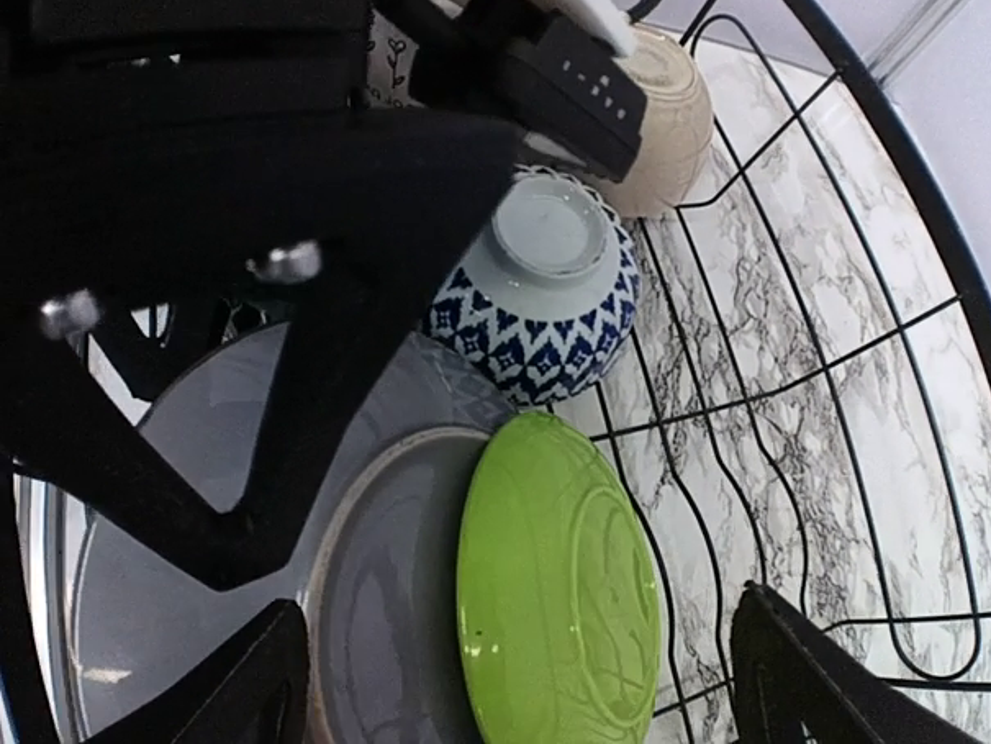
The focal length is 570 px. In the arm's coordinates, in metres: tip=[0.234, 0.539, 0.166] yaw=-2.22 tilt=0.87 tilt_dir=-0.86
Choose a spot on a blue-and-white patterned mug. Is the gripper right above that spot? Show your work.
Blue-and-white patterned mug: pixel (541, 285)
Where the gripper would land: (433, 595)
Offset right in the image ≈ 0.031 m
Offset up in the image ≈ 0.116 m
Image right, in the arm's axes = (cos(yaw), sin(yaw)) = (cos(-2.22), sin(-2.22)) = (-0.605, -0.797)
Image up, in the arm's axes = (-sin(yaw), cos(yaw)) = (0.797, -0.605)
Move = offset right × image right + offset up × image up = 0.031 × (-0.605, -0.797) + 0.116 × (0.797, -0.605) = (0.074, -0.095) m
New position = tip + move = (0.234, 0.539) + (0.074, -0.095) = (0.308, 0.444) m
Length of the move = √(0.074² + (-0.095)²) = 0.120 m
Lined up (within 0.02 m)? 0.120 ≥ 0.02, so no
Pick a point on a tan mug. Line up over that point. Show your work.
Tan mug: pixel (664, 95)
Where the gripper would land: (433, 595)
Offset right in the image ≈ 0.094 m
Offset up in the image ≈ 0.222 m
Image right, in the arm's axes = (cos(yaw), sin(yaw)) = (cos(-2.22), sin(-2.22)) = (-0.605, -0.797)
Image up, in the arm's axes = (-sin(yaw), cos(yaw)) = (0.797, -0.605)
Move = offset right × image right + offset up × image up = 0.094 × (-0.605, -0.797) + 0.222 × (0.797, -0.605) = (0.120, -0.209) m
New position = tip + move = (0.234, 0.539) + (0.120, -0.209) = (0.354, 0.330) m
Length of the move = √(0.120² + (-0.209)²) = 0.241 m
Lined up before the move (within 0.02 m)? 0.241 ≥ 0.02, so no
